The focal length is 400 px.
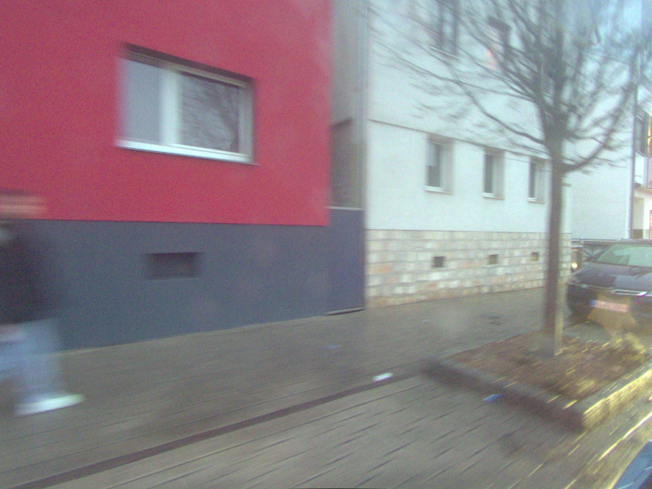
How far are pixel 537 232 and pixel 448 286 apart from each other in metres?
3.74

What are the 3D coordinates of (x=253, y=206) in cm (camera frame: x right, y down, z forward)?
(-106, -53, 592)

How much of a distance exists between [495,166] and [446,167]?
192cm

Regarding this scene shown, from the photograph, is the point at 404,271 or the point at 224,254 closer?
the point at 224,254

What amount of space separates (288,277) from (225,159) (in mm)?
1948

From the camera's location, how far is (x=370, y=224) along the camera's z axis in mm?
7455

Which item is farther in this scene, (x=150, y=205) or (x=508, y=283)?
(x=508, y=283)

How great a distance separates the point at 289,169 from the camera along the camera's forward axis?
630 centimetres

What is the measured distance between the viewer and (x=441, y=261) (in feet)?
28.5

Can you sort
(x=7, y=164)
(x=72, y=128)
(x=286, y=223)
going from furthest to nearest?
(x=286, y=223) → (x=72, y=128) → (x=7, y=164)

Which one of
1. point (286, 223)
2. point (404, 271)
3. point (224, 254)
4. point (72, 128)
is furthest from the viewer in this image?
point (404, 271)

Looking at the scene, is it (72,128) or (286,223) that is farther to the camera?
(286,223)

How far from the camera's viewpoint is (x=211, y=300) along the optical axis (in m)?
5.59

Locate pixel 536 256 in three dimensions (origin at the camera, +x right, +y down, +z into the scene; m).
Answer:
(5.63, 0.30, 10.66)

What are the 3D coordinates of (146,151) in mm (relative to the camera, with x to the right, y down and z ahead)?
(-2204, -1097, 5014)

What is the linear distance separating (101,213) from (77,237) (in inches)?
14.1

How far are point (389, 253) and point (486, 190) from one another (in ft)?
12.0

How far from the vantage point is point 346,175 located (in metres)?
8.08

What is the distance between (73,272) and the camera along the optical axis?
4.62m

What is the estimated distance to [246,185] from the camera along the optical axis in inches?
230

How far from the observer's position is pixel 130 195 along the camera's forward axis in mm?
4924

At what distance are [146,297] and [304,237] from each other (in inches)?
96.9

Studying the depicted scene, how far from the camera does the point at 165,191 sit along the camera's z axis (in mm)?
5173
